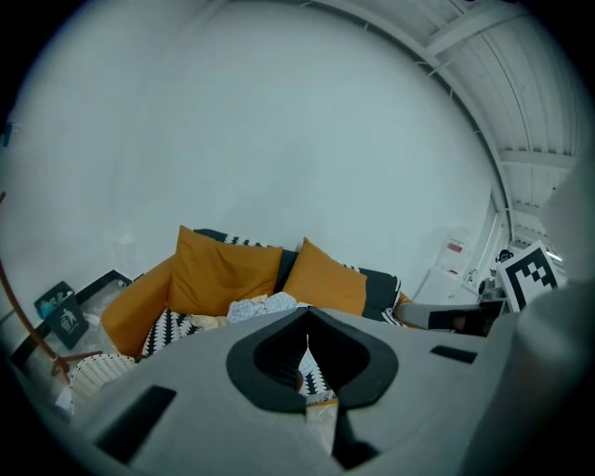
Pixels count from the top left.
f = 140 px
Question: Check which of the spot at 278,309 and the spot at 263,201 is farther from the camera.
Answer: the spot at 263,201

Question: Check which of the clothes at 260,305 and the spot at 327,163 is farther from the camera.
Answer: the spot at 327,163

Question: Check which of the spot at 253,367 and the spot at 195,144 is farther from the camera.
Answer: the spot at 195,144

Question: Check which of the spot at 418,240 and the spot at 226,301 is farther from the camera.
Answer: the spot at 418,240

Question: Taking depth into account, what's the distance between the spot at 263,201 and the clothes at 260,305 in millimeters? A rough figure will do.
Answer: 535 millimetres

